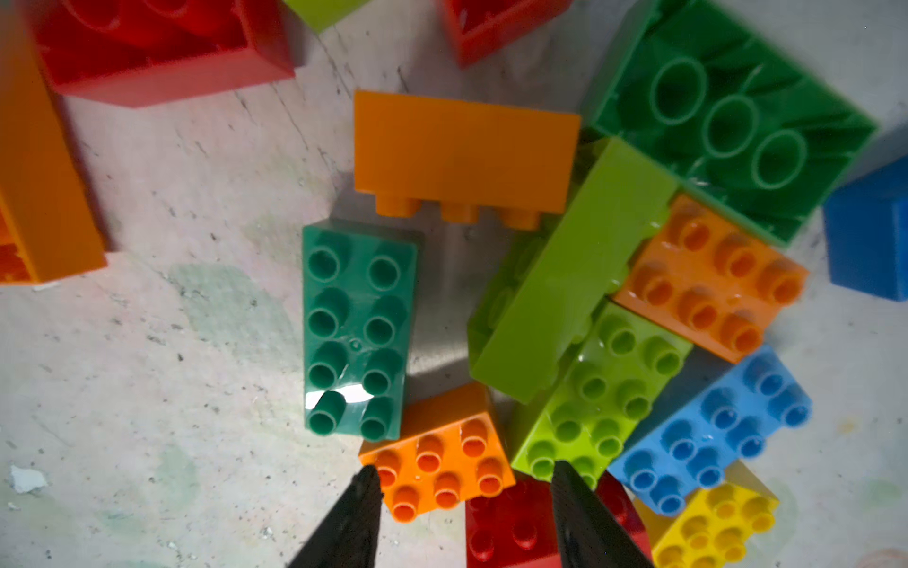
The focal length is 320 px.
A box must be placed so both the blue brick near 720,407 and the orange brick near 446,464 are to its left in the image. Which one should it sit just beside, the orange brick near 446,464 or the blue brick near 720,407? The blue brick
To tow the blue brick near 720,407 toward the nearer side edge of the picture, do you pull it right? Yes
